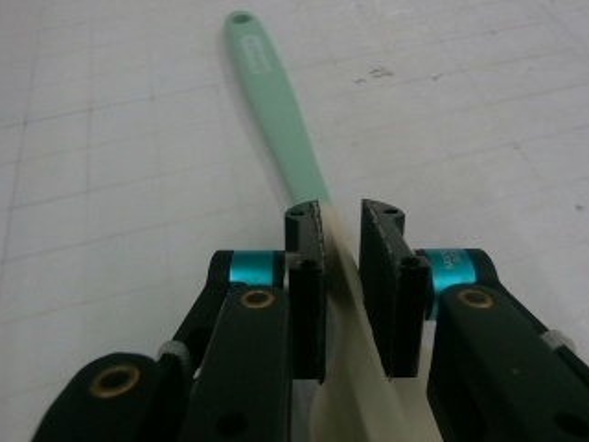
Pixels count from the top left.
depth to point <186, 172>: 5 inches
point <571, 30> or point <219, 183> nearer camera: point <219, 183>
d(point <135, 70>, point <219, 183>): 3 inches
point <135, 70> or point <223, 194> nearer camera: point <223, 194>
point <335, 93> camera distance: 6 inches
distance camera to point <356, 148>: 5 inches
